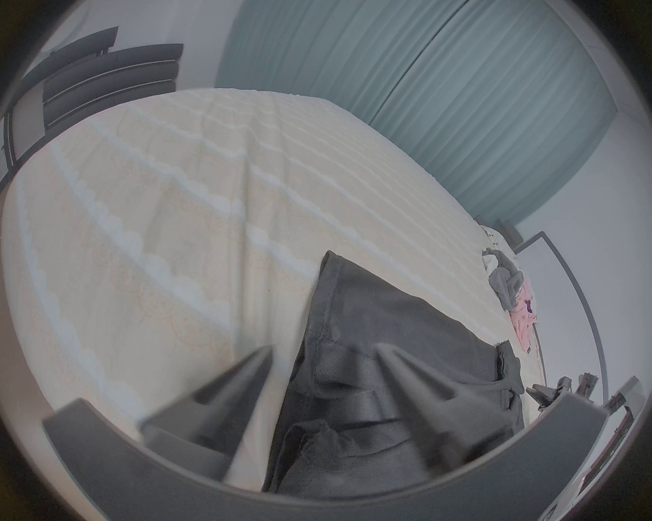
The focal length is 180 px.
How far does pixel (223,308) lie from the point of view of this shot, in centimetres? Round it. Spell it out.
Ten centimetres.

How far does pixel (201,351) lie from the point of view of this shot, in centimetres? Round it. Spell it out.
Eight centimetres.

How far does pixel (166,303) lie from the point of view of this shot, in centimetres? Round it. Spell it out.
Eight centimetres.

How far does pixel (432,302) lie from the point of view of this shot, in centimetres? Round it. Spell it out.
Twenty-two centimetres.

How far does pixel (440,159) lie from the point of view of this shot, in centimetres? Round it. Spell it out.
One hundred sixteen centimetres.

How far does pixel (188,159) lie from the point of view of this shot, in centimetres? Round it. Spell it out.
Fifteen centimetres.

